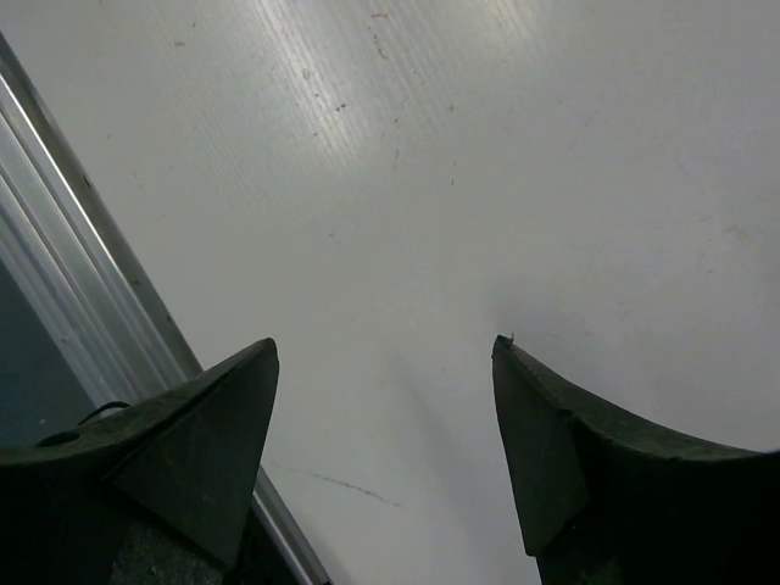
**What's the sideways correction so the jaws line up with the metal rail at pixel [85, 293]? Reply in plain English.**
Maybe 8.9 inches left.

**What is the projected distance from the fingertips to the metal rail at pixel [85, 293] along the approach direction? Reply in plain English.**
The metal rail at pixel [85, 293]: 5.4 inches.

